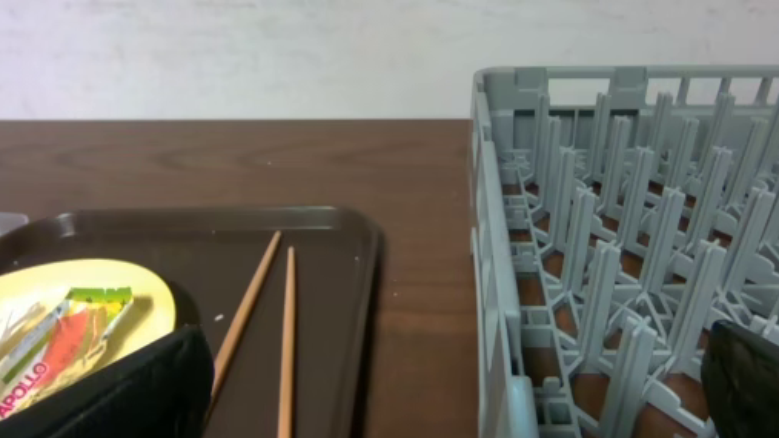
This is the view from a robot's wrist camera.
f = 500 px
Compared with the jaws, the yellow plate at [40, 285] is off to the left.
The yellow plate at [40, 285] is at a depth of 34 cm.
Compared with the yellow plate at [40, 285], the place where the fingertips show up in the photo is lower.
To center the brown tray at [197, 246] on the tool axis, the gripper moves 20 cm to the left and 14 cm down.
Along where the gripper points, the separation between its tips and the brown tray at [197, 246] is 27 cm.
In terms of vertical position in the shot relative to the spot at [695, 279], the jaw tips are further down.
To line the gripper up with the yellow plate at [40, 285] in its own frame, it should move 28 cm to the left and 13 cm down.
